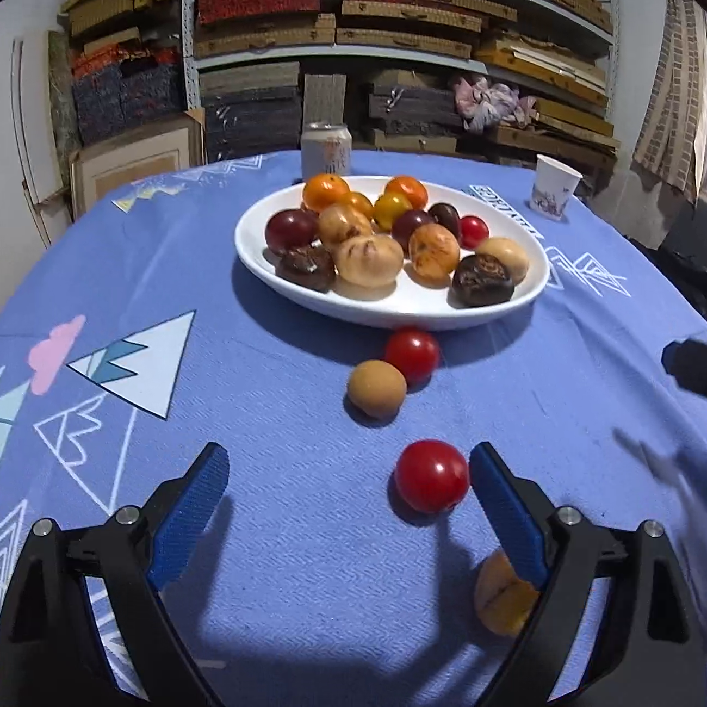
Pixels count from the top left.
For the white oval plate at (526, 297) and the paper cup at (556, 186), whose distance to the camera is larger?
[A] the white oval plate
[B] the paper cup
[B]
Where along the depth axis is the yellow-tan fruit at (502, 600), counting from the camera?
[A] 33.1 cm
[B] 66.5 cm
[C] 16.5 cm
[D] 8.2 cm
[D]
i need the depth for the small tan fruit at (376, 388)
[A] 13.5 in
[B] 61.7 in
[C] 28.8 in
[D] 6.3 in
[D]
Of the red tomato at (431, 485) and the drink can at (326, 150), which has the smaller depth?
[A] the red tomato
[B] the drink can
[A]
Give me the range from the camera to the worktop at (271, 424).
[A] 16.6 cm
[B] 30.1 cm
[A]
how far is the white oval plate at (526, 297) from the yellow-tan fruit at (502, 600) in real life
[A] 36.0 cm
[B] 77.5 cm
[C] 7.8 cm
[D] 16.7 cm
[D]
